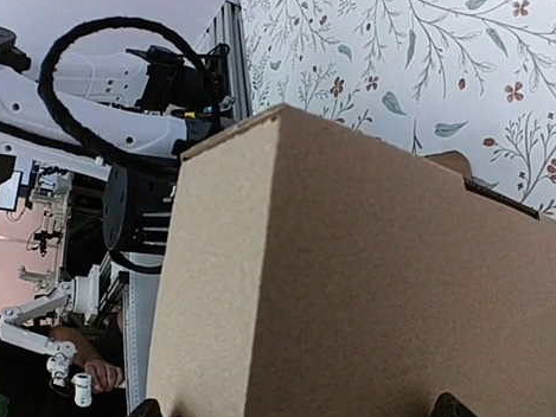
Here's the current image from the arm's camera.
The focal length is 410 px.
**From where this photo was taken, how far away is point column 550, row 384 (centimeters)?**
About 14.7 cm

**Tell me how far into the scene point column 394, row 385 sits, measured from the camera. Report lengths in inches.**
About 3.6 in

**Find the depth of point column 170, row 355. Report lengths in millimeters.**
About 102 mm

